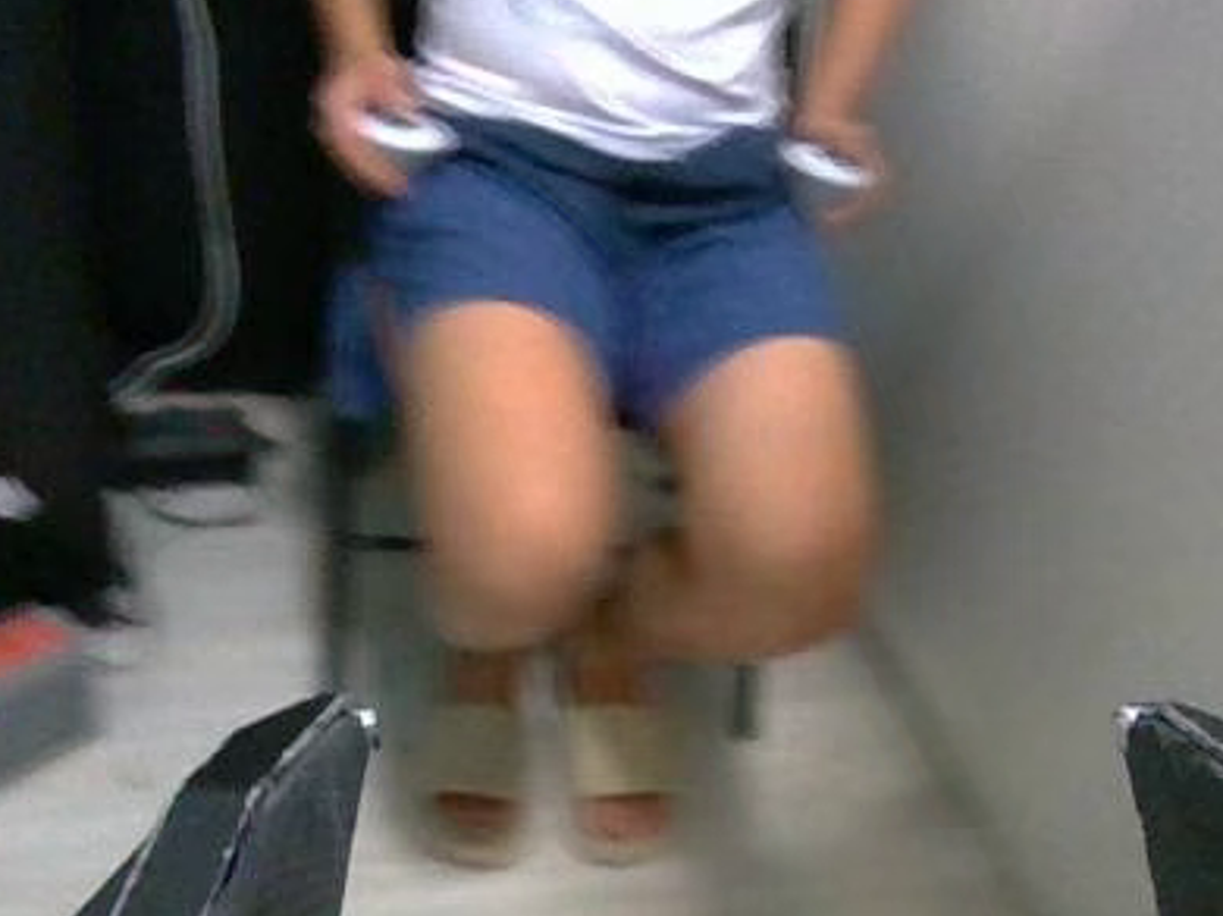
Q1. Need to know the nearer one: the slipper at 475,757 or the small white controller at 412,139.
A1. The small white controller, by the look of it.

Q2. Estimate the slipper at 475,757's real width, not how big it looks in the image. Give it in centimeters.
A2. 8.5 cm or so.

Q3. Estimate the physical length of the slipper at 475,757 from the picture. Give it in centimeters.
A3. 13.9 cm or so.

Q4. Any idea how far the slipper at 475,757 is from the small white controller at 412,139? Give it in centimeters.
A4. My estimate is 50.2 cm.

